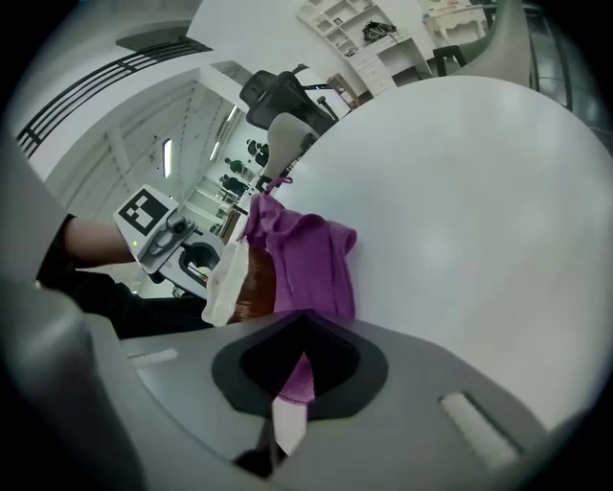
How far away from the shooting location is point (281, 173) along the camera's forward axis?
3.025 ft

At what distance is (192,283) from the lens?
160 mm

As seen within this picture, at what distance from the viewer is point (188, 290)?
156 mm

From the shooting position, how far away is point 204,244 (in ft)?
0.591

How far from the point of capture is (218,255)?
182 mm
